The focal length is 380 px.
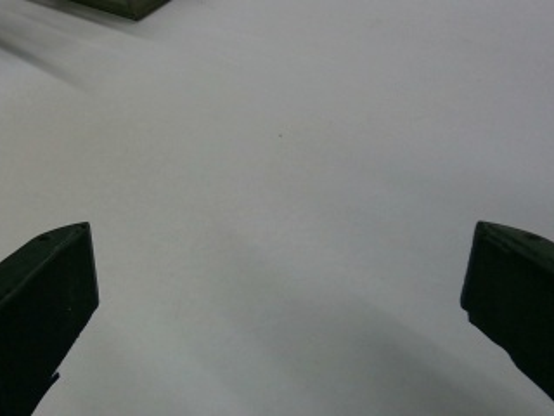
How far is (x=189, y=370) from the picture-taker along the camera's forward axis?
13.0 cm

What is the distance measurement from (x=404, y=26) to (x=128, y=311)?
0.774ft

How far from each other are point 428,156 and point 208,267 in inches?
4.40

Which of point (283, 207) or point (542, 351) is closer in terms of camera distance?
point (542, 351)

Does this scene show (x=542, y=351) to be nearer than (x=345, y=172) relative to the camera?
Yes

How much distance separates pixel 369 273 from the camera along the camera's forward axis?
147 mm

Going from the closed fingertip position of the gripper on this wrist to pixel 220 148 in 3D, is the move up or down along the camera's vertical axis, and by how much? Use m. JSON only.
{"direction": "up", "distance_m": 0.038}

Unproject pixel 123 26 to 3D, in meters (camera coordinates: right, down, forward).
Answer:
(-0.130, -0.154, 0.307)

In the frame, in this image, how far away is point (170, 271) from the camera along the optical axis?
156 millimetres

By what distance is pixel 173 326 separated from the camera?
5.54 inches

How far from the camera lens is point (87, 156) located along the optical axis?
0.209 meters

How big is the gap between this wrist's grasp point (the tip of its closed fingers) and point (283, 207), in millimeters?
59

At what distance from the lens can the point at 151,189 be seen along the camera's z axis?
187 mm

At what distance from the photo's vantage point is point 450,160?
0.176 m

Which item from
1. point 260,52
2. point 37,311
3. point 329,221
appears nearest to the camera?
point 37,311

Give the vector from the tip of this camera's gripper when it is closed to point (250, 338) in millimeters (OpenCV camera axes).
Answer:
(-9, 41, 23)

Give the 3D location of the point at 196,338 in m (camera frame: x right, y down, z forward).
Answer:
(-0.030, 0.048, 0.137)

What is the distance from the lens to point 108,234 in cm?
17.2

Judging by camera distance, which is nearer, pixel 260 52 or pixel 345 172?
pixel 345 172

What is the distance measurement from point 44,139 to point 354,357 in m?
0.218

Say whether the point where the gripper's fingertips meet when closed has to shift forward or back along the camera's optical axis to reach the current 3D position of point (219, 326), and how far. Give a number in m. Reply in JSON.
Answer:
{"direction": "forward", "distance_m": 0.026}

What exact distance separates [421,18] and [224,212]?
191 millimetres

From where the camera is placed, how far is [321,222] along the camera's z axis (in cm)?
16.3

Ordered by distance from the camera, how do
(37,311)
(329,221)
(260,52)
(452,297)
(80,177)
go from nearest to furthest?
1. (37,311)
2. (452,297)
3. (329,221)
4. (80,177)
5. (260,52)

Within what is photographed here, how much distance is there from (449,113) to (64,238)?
0.606ft

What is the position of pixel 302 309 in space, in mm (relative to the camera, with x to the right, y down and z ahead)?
(9, 37, 140)

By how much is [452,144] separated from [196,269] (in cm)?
13.0
